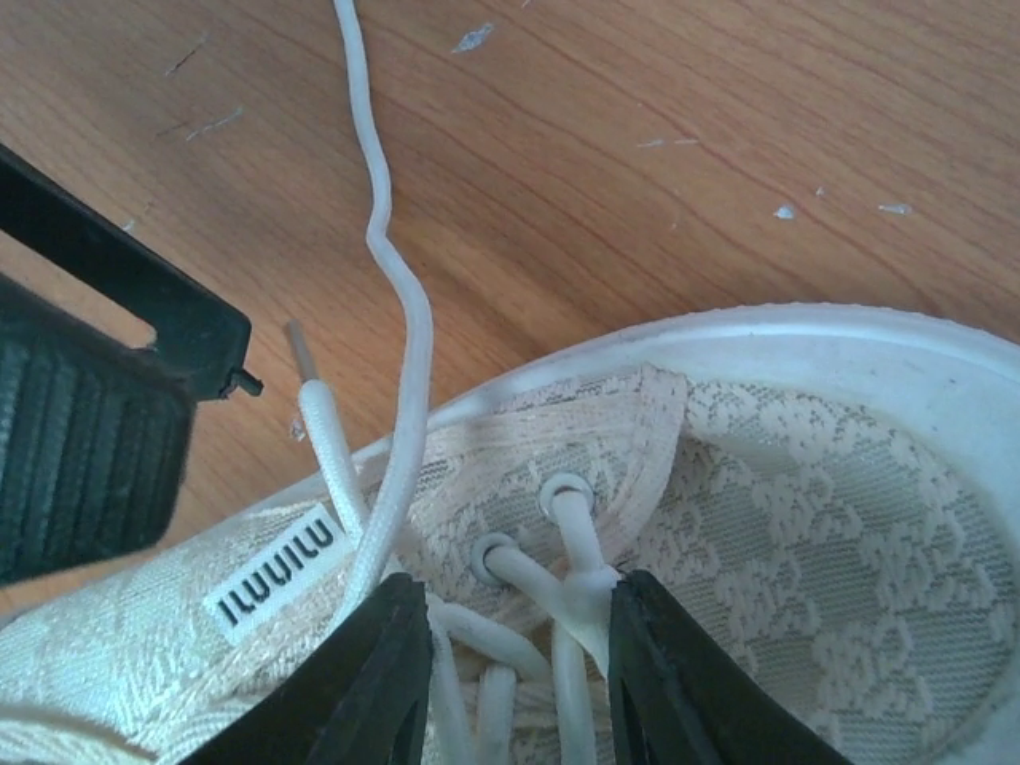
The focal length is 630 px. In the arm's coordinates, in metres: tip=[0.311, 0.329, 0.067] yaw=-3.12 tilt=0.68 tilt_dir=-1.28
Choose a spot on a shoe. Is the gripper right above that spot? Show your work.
Shoe: pixel (802, 462)
Where the gripper would land: (524, 598)
Error right in the image: about 0.044 m
Error up in the image: about 0.022 m
Image right, in the arm's axes = (cos(yaw), sin(yaw)) = (cos(-3.12), sin(-3.12)) = (-1.000, -0.022)
Image up, in the arm's axes = (-sin(yaw), cos(yaw)) = (0.022, -1.000)
Move = error right * image right + error up * image up = 0.044 * (-1.000, -0.022) + 0.022 * (0.022, -1.000) = (-0.044, -0.023) m
New position = tip + move = (0.311, 0.329) + (-0.044, -0.023) = (0.267, 0.306) m
Distance to move = sqrt((-0.044)^2 + (-0.023)^2) = 0.050 m
Lined up (within 0.02 m)? 0.050 >= 0.02, so no
